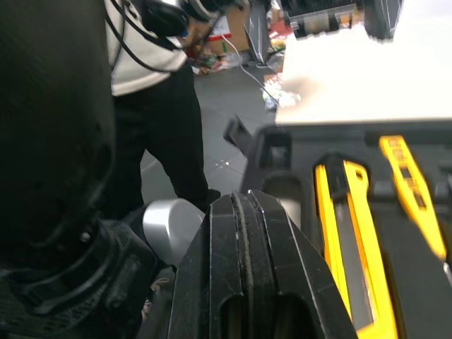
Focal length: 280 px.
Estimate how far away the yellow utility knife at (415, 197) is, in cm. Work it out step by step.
Real size ~ 1.9 cm
Edges: (401, 203), (429, 193)
Size in pixels = sqrt((429 - 401)**2 + (203 - 193)**2) = 30 px
Depth = focal length * real size / size in pixels = 280 * 1.9 / 30 = 17.7 cm
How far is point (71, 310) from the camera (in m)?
0.204
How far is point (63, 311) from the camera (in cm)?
20.3
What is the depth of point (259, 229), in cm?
7.0
